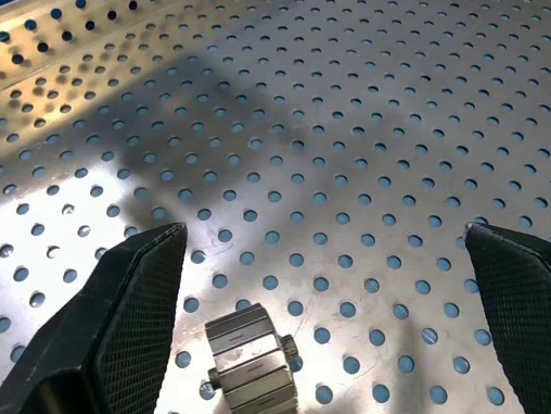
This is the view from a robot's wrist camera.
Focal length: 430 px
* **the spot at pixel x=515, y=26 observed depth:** 27.2 cm
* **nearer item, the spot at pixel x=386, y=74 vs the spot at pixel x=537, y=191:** The spot at pixel x=537, y=191
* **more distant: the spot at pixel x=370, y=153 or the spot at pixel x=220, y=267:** The spot at pixel x=370, y=153
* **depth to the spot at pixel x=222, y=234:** 19.7 cm
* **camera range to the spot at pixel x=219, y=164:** 21.5 cm
